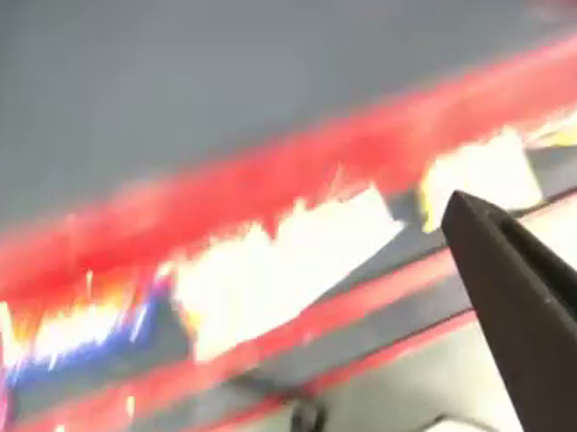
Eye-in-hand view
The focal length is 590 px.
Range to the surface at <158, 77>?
The depth is 26.4 centimetres.

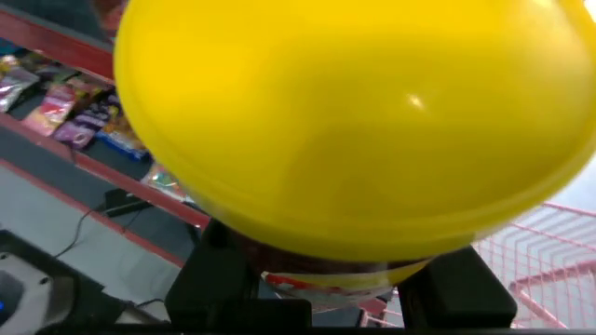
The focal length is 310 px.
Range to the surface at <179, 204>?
The depth is 74.1 centimetres.

